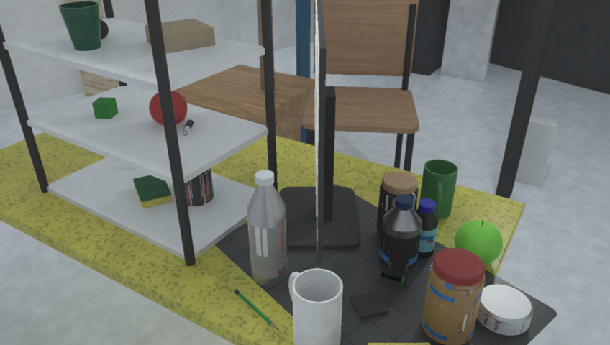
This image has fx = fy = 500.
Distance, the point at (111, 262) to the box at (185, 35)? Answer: 442 mm
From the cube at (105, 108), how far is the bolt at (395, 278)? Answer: 687 mm
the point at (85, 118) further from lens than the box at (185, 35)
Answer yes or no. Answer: yes
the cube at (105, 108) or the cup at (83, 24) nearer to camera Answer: the cup
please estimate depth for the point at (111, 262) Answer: 928 mm
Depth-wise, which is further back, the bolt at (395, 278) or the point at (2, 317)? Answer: the point at (2, 317)
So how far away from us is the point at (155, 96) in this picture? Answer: 1000 mm
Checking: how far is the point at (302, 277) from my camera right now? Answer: 740 mm
